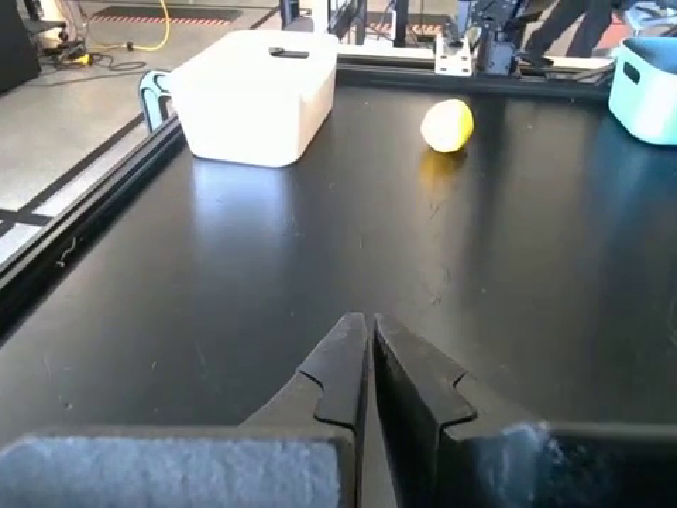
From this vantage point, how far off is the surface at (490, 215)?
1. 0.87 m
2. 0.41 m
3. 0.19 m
2. 0.41 m

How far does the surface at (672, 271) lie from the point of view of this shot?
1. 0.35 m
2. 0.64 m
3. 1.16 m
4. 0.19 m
1. 0.35 m

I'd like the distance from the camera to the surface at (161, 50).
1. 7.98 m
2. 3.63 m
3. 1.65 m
2. 3.63 m

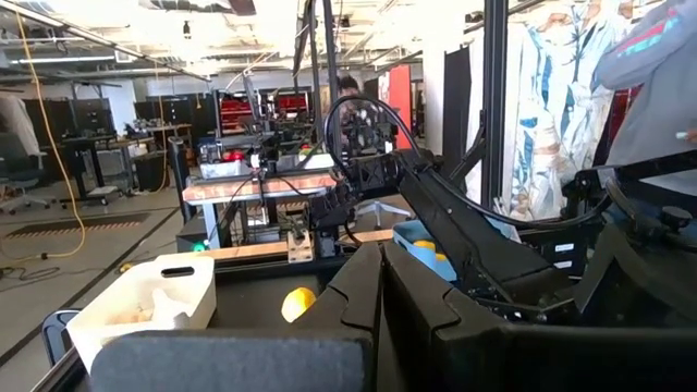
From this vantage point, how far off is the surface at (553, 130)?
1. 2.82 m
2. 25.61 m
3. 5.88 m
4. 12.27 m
1. 2.82 m

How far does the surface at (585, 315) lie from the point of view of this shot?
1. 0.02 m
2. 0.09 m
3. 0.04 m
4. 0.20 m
4. 0.20 m

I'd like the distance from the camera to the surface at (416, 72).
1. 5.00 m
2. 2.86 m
1. 5.00 m

